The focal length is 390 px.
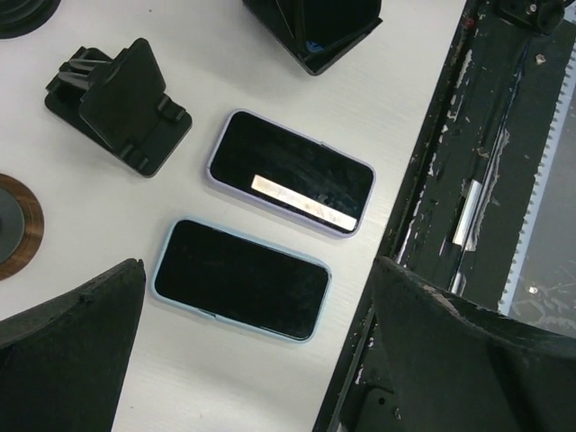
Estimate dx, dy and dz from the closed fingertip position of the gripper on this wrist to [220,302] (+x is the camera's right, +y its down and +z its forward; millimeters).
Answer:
(-47, 56, 183)

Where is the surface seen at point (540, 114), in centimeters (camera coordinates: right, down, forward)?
(26.9, -10.8, 43.2)

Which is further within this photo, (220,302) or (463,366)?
(220,302)

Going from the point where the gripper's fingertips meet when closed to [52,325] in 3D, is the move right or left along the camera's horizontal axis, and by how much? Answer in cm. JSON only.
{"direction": "left", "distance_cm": 3.9}

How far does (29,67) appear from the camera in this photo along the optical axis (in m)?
0.328

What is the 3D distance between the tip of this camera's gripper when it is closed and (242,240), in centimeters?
19.5

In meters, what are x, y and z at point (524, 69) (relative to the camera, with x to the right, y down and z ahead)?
(0.254, -0.158, 0.435)

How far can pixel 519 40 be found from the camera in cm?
43.8

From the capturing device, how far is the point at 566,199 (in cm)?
42.8

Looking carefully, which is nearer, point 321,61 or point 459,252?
point 321,61

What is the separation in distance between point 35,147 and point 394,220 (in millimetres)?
336

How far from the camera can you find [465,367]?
82 mm

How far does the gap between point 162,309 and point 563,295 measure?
0.398 meters

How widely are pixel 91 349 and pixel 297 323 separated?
0.853 feet

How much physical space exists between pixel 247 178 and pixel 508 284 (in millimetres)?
281

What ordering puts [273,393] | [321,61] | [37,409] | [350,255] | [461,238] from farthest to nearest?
[461,238] > [350,255] > [273,393] > [321,61] > [37,409]

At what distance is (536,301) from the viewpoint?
0.406 m

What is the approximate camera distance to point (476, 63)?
0.426 metres

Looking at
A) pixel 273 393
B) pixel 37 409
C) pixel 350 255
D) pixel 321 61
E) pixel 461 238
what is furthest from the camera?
pixel 461 238

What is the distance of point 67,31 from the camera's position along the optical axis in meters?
0.339

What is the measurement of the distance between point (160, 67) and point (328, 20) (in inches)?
6.26

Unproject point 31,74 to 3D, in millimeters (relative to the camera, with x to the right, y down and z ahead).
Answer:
(-228, -126, 328)

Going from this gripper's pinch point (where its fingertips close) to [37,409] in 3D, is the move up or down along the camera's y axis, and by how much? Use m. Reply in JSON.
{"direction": "down", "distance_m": 0.020}

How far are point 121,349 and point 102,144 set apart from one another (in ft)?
0.858

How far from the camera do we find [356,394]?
359 mm

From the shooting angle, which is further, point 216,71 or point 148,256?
point 216,71

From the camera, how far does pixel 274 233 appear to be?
0.359m
